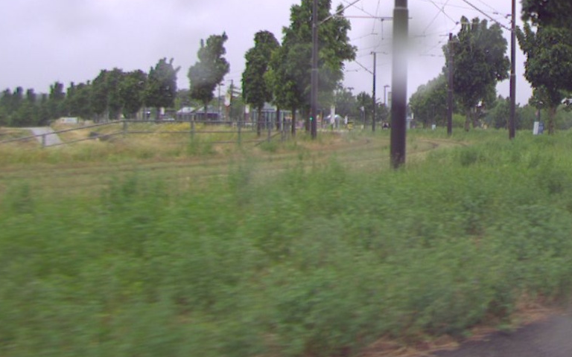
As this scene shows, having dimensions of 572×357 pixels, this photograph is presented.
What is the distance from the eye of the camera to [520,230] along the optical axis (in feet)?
22.8

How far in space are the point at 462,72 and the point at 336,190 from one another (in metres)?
48.3

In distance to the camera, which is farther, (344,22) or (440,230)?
(344,22)

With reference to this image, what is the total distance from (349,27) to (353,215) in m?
37.0

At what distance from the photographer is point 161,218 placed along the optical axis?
6908 millimetres

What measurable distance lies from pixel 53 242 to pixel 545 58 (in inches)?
1686

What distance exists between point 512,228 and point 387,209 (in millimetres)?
1362

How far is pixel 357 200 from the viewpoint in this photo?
722cm

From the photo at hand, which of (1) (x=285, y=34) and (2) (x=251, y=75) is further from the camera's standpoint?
(2) (x=251, y=75)

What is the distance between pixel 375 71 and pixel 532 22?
2234 inches

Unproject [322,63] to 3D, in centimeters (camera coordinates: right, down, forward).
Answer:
(200, -591, 3971)

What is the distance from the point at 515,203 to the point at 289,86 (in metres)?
34.3

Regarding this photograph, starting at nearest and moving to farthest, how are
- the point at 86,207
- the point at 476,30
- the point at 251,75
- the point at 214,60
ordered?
1. the point at 86,207
2. the point at 476,30
3. the point at 251,75
4. the point at 214,60

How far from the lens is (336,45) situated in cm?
4184

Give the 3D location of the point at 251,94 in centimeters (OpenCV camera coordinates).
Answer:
(-258, -634, 5906)

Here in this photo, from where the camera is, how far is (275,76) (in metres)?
41.9

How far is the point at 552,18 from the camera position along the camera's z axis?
360 inches

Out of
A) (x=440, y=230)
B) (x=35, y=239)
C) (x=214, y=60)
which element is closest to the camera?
(x=35, y=239)

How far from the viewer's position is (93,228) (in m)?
6.41

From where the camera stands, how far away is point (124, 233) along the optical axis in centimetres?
591

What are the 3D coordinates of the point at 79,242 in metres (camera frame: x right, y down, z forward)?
(-1.49, 0.44, 5.96)

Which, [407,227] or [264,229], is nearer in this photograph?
[264,229]

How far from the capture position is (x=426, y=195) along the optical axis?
8385 mm
